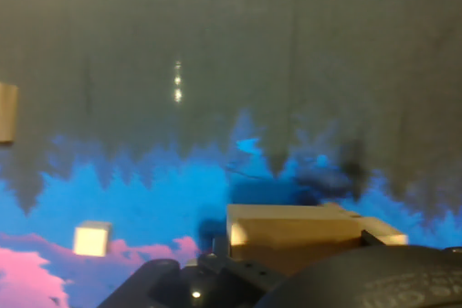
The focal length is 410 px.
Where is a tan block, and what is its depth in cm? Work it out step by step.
Pixel: (93, 230)
Opposite edges: (75, 237), (109, 240)
Span in the image = sqrt((109 - 75)^2 + (240 - 237)^2) = 34 px
Real span: about 3.5 cm
Distance from the camera = focal length * real span / span in the image = 410 * 3.5 / 34 = 42.2 cm
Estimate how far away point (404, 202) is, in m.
0.484
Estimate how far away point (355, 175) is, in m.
0.479
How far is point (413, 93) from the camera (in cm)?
47.7
